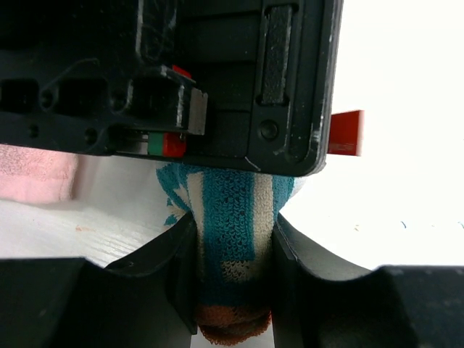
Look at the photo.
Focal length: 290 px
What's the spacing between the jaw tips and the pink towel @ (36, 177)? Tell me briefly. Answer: The pink towel @ (36, 177) lies roughly 117 mm from the fingertips.
